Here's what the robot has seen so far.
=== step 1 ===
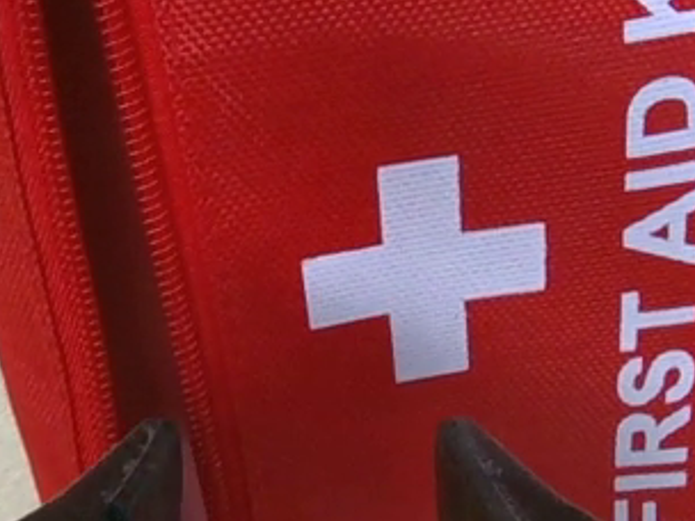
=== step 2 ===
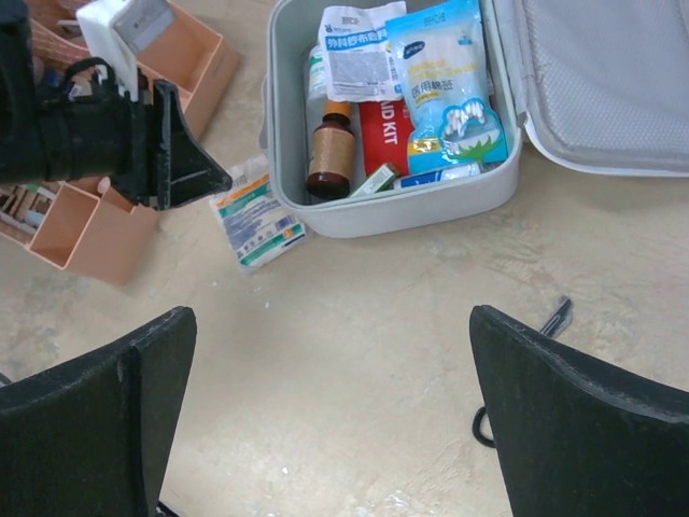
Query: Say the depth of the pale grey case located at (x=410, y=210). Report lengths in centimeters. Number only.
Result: 42.6
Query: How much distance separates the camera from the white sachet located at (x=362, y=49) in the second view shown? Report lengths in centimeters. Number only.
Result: 48.7
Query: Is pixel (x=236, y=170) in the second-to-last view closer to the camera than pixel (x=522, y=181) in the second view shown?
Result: Yes.
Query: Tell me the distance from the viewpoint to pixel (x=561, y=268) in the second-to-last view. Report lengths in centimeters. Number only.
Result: 15.0
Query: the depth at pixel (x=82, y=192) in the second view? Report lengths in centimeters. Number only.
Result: 50.2
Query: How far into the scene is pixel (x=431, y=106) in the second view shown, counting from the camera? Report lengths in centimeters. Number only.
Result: 45.0
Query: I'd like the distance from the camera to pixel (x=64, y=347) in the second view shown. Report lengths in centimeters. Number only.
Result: 57.0
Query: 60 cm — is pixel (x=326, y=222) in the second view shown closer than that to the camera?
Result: Yes.
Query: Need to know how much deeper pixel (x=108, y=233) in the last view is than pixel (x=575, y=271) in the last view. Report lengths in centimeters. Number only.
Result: 9.4
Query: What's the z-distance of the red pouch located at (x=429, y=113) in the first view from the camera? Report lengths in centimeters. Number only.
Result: 13.8
